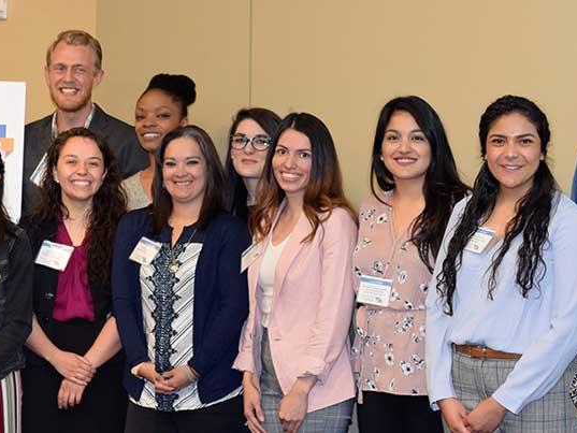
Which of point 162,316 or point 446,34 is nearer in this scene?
point 162,316

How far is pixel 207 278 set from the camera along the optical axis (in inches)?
147

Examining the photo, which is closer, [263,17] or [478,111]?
[478,111]

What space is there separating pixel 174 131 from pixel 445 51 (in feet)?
4.40

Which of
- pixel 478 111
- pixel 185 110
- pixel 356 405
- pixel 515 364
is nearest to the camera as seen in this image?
pixel 515 364

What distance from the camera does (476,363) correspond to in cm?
312

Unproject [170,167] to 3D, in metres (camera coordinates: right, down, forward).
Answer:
(-0.43, -0.18, 3.87)

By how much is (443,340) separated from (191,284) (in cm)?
97

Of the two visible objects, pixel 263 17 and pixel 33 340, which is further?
pixel 263 17

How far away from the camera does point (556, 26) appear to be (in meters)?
4.13

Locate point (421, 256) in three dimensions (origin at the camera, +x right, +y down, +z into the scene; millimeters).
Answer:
(433, 129, 3421)

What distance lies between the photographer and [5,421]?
383 centimetres

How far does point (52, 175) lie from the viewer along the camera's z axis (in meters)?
4.13

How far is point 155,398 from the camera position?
370cm

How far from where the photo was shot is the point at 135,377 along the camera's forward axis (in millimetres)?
3760

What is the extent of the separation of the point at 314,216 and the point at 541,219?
2.80ft

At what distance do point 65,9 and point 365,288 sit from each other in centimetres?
405

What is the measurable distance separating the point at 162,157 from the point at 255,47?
1833 millimetres

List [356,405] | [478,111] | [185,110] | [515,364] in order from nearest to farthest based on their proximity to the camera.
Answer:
[515,364], [356,405], [478,111], [185,110]

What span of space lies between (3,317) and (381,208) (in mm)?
1415

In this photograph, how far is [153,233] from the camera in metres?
3.86

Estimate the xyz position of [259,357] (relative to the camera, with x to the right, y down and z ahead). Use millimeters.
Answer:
(-101, 489, 3668)

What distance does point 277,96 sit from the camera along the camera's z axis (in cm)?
547
